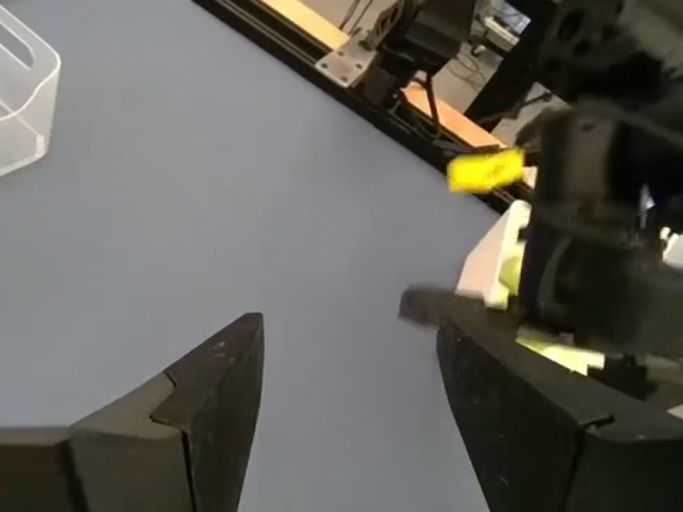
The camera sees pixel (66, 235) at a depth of 32 centimetres.
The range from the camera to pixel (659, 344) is 20 centimetres.
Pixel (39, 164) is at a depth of 35 centimetres.
